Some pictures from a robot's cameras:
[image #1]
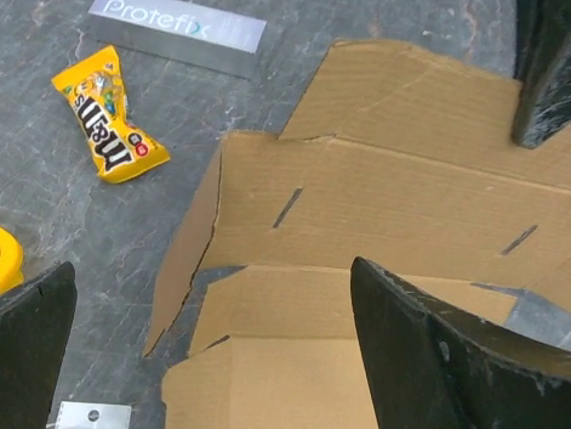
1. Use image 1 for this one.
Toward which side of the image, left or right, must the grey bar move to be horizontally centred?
right
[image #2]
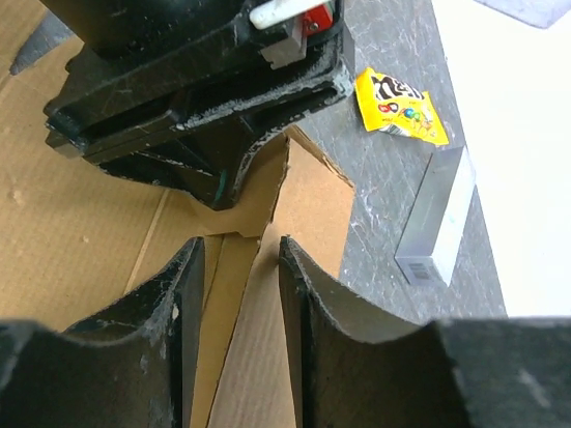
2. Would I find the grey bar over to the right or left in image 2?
right
